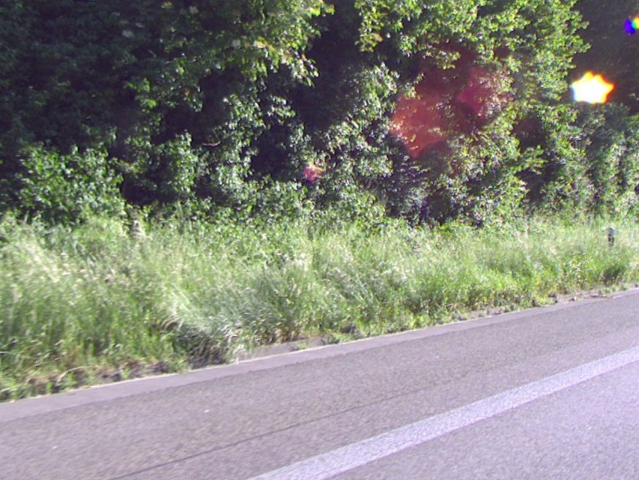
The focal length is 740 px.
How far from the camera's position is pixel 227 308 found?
8637mm

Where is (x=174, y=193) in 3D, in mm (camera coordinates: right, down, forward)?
(-2599, -792, 13134)

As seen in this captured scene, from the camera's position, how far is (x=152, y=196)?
43.6 ft

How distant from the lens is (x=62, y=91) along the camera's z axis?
11219 millimetres

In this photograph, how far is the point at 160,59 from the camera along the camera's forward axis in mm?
11891

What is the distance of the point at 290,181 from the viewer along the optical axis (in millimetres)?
14826

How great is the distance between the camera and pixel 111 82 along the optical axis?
12.0 metres

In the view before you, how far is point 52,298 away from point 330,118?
1046cm

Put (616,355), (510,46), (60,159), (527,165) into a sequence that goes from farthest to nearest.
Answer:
(527,165) > (510,46) > (60,159) > (616,355)

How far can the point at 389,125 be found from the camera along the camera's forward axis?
18.3 meters

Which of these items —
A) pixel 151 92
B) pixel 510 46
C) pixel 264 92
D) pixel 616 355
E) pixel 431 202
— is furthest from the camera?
pixel 510 46

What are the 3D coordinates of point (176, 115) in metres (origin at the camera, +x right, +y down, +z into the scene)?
(-2.75, -2.30, 14.03)

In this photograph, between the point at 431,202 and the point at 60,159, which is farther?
the point at 431,202

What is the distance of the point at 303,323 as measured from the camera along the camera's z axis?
31.0ft

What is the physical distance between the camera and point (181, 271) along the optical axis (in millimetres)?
8686

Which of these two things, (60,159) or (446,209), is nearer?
(60,159)

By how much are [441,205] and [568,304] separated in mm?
6931

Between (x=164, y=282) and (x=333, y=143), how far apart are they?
9413mm

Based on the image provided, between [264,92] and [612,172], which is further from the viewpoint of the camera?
[612,172]

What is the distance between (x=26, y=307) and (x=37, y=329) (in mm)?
269

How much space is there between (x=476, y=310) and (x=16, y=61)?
832 cm

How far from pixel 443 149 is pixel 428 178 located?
2.71 ft

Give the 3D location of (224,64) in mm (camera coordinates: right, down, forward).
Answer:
(-1696, -3017, 13091)
